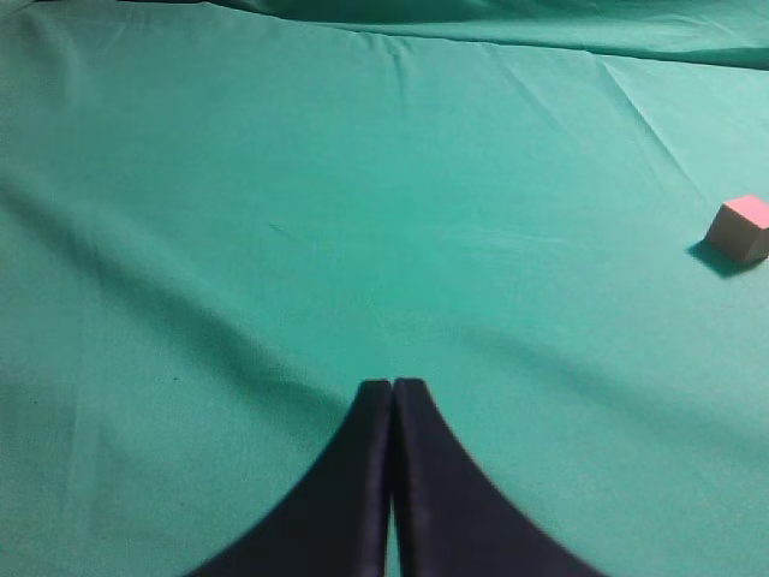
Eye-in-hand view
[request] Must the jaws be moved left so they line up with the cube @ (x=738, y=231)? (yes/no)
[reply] no
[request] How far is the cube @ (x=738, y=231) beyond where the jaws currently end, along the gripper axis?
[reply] 274 mm
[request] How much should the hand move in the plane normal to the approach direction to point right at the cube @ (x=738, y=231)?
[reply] right: 228 mm / down: 45 mm
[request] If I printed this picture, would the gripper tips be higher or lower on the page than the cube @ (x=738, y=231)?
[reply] lower
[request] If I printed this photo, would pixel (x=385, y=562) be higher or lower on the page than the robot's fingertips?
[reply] lower
